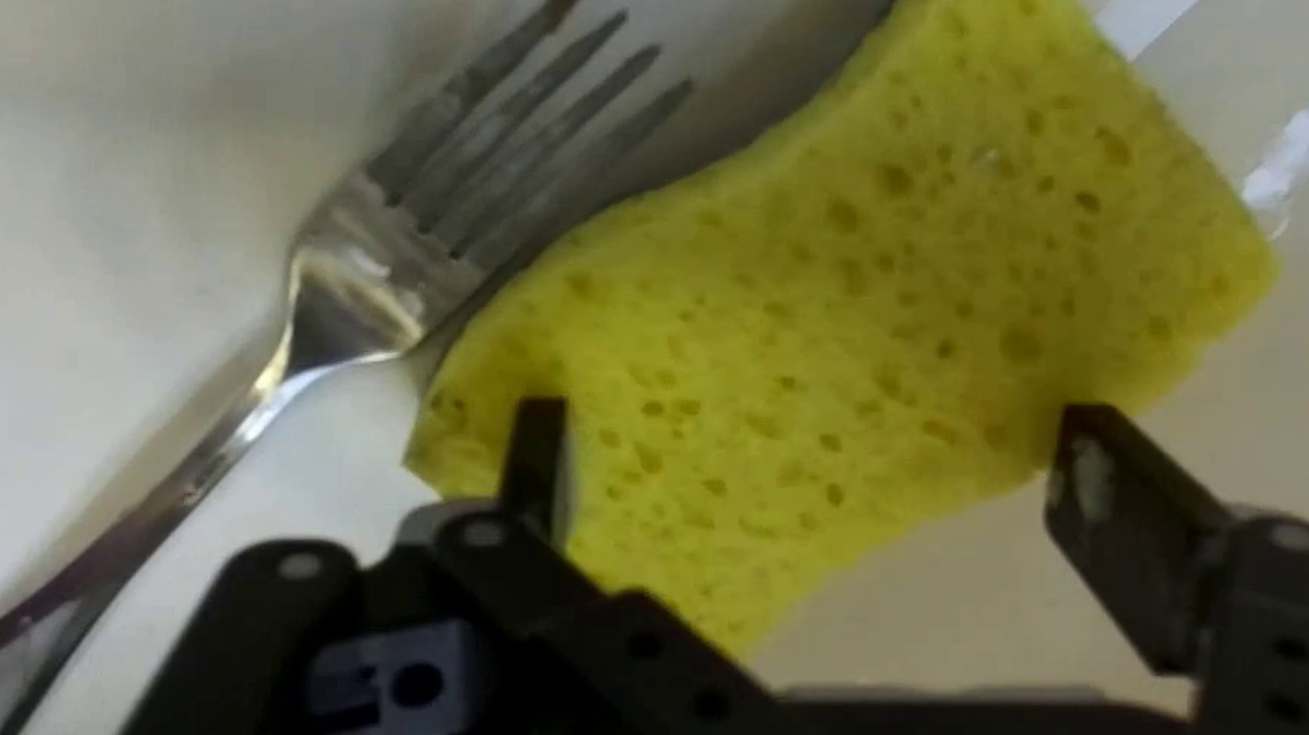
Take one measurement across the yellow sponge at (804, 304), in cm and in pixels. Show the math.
Real span ≈ 6.8 cm
Endpoints: (693, 175), (974, 502)
Span in pixels = √((974 − 693)² + (502 − 175)²) = 431 px
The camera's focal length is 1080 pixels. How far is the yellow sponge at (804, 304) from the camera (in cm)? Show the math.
Depth = focal length × real span / span in pixels = 1080 × 6.8 / 431 = 17.0 cm
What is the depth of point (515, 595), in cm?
10.7
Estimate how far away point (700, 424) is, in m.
0.16
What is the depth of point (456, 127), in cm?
16.3
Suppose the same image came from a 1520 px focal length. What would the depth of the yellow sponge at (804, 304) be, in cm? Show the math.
Depth = focal length × real span / span in pixels = 1520 × 6.8 / 431 = 24.0 cm
